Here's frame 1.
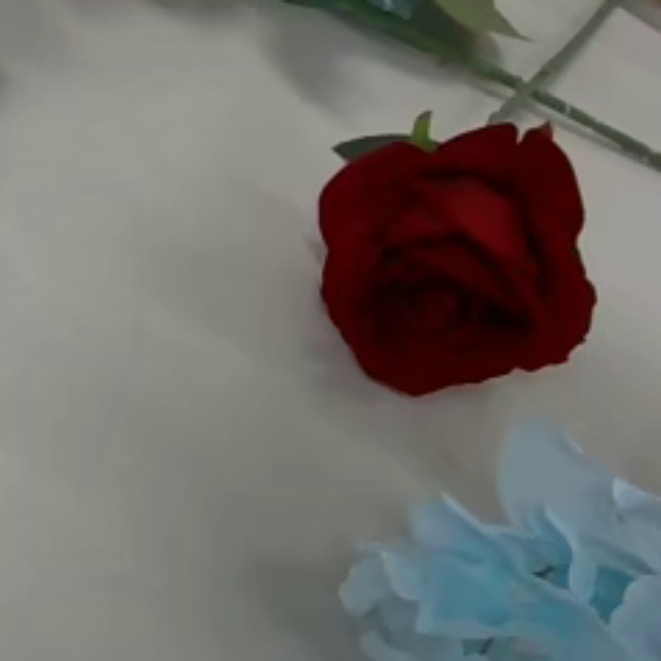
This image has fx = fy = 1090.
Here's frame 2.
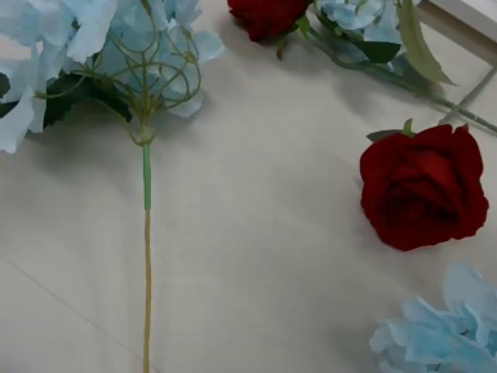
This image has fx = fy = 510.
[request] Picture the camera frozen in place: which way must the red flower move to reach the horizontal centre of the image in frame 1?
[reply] Left
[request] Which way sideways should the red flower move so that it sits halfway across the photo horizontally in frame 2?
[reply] Left
